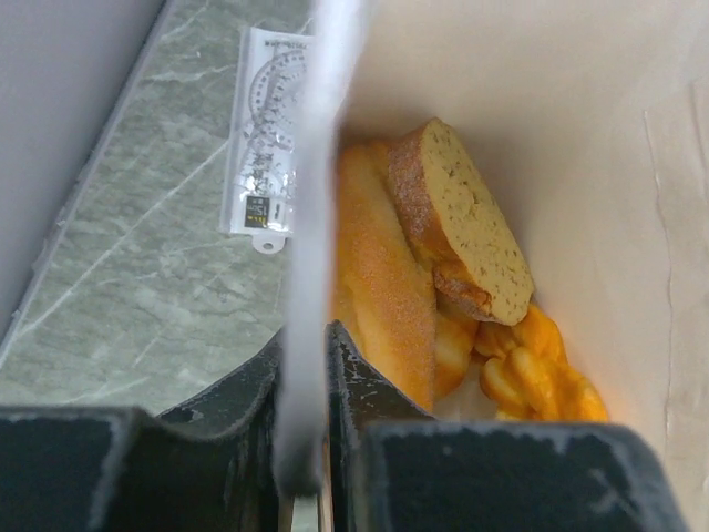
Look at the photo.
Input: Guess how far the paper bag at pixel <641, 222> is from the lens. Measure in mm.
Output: The depth is 198 millimeters.
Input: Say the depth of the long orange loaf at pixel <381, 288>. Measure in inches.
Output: Estimated at 9.4 inches.
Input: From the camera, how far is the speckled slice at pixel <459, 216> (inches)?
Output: The speckled slice at pixel <459, 216> sits about 9.2 inches away.
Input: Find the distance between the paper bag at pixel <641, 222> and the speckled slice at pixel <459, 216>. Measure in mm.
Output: Estimated: 76 millimeters.
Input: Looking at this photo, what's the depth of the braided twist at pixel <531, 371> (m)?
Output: The depth is 0.235 meters.
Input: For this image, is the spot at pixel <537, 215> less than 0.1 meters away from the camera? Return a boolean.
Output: False
